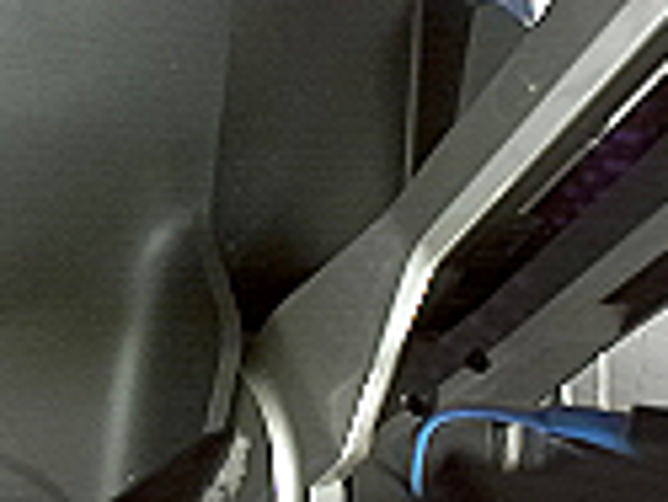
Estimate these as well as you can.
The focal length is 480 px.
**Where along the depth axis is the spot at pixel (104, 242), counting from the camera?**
21.6 cm

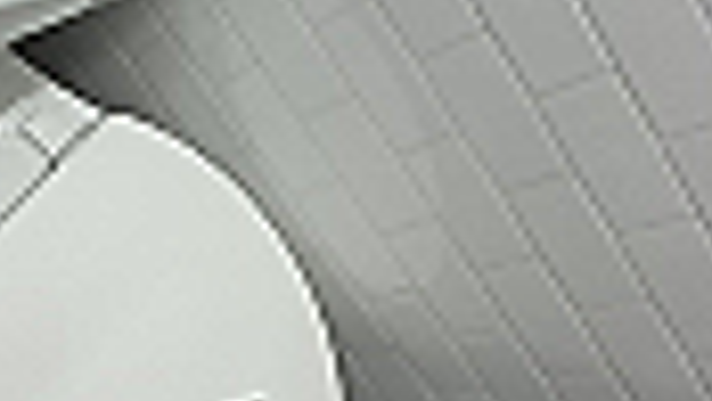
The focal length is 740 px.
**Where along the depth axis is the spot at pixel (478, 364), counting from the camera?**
84.2 cm

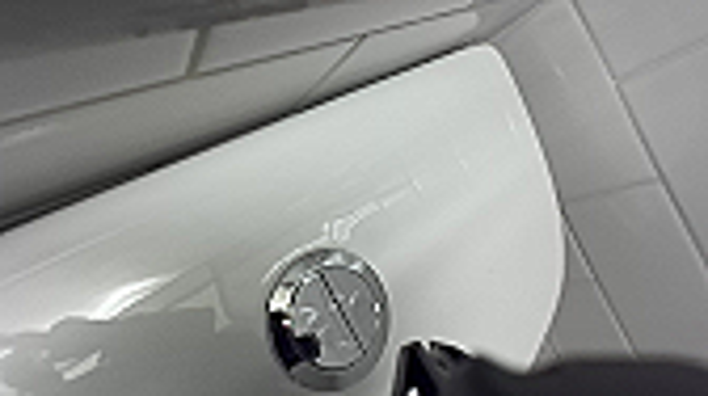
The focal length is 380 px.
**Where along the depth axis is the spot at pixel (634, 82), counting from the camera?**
29.4 cm

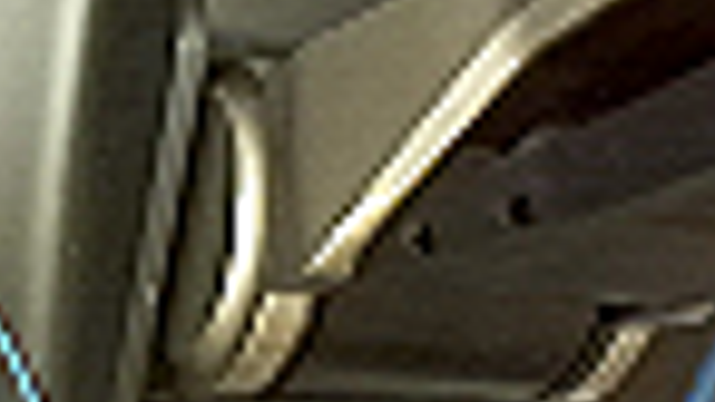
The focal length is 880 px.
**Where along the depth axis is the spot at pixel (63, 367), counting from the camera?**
32.6 cm

